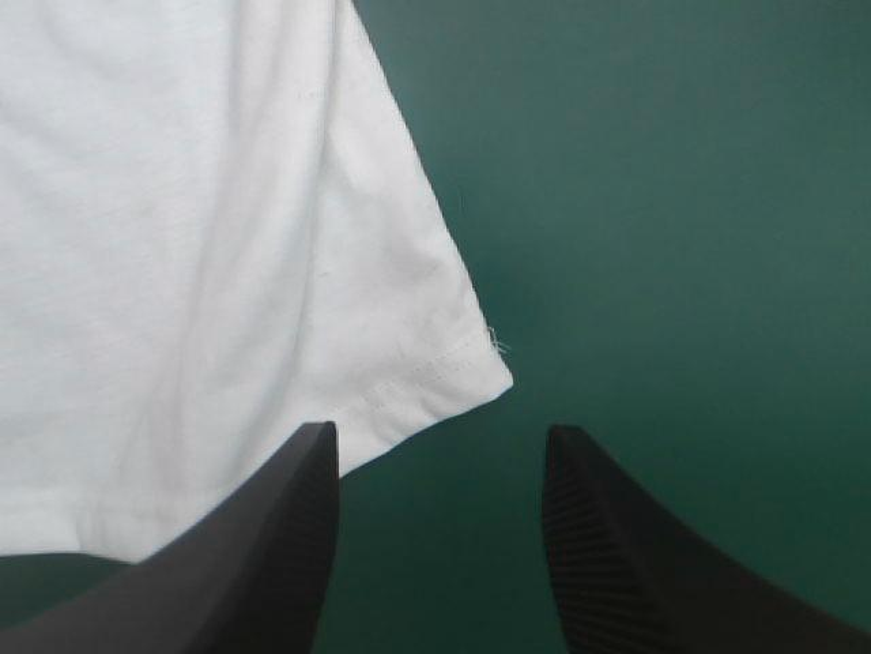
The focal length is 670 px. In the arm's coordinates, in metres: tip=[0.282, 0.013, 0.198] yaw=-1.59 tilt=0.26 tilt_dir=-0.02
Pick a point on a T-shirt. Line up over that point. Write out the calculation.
T-shirt: at (178, 245)
Spot straight below the gripper: (437, 358)
Gap right in the picture ≈ -0.086 m
Gap up in the picture ≈ 0.036 m
Picture right, in the arm's axes = (cos(yaw), sin(yaw)) = (cos(-1.59), sin(-1.59)) = (-0.019, -1.000)
Picture up, in the arm's axes = (-sin(yaw), cos(yaw)) = (1.000, -0.019)
Move = gap right × picture right + gap up × picture up = -0.086 × (-0.019, -1.000) + 0.036 × (1.000, -0.019) = (0.038, 0.085) m
Target = tip + move = (0.282, 0.013) + (0.038, 0.085) = (0.320, 0.098) m
Distance to move = √(0.038² + 0.085²) = 0.093 m
Already lined up (within 0.02 m)? 0.093 ≥ 0.02, so no
